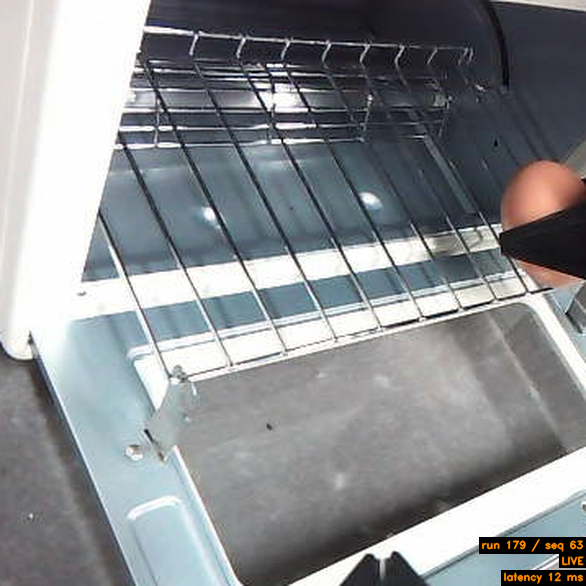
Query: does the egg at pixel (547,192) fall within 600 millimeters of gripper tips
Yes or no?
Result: Yes.
